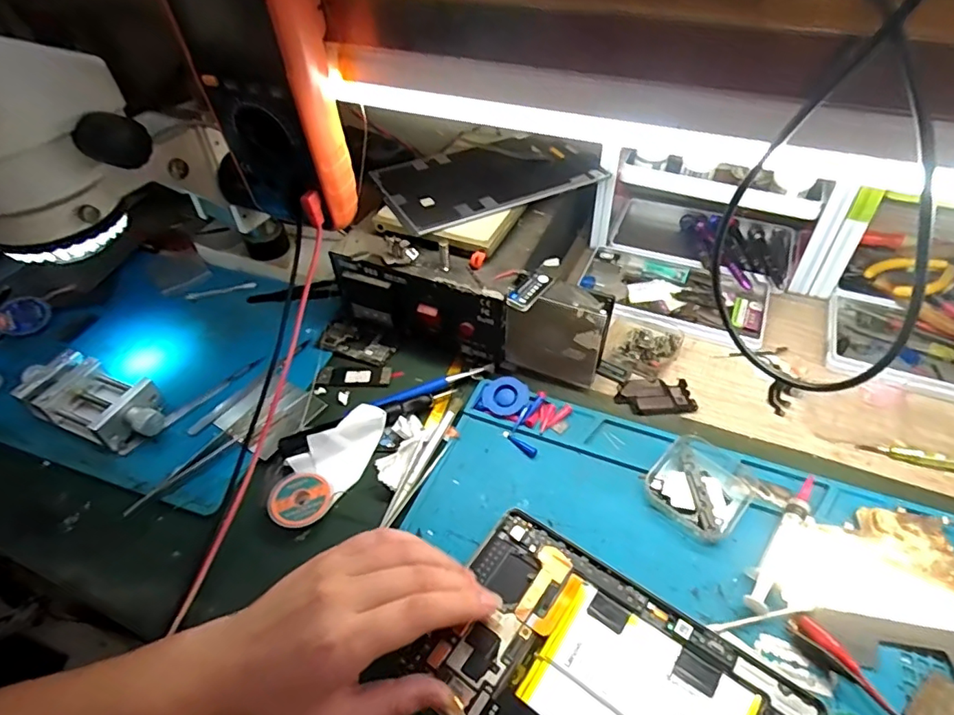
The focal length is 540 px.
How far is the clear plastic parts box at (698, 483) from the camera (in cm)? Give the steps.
Edge pixels: (659, 458), (740, 518)
Physical size: about 7.2 cm
Size in pixels = sqrt((740 - 659)^2 + (518 - 458)^2) = 101 px
Depth = focal length * physical size / size in pixels = 540 * 7.2 / 101 = 38.5 cm
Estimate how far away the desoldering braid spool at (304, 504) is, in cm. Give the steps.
Edge pixels: (266, 500), (334, 500)
Physical size: about 5.0 cm
Size in pixels = 334 - 266 = 68 px
Depth = focal length * physical size / size in pixels = 540 * 5.0 / 68 = 39.7 cm
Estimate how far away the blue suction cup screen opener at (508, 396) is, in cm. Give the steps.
Edge pixels: (479, 396), (530, 396)
Physical size: about 4.2 cm
Size in pixels = 530 - 479 = 51 px
Depth = focal length * physical size / size in pixels = 540 * 4.2 / 51 = 44.5 cm
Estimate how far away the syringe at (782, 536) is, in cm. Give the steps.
Edge pixels: (811, 475), (752, 611)
Physical size: about 9.7 cm
Size in pixels = sqrt((811 - 752)^2 + (611 - 475)^2) = 148 px
Depth = focal length * physical size / size in pixels = 540 * 9.7 / 148 = 35.4 cm
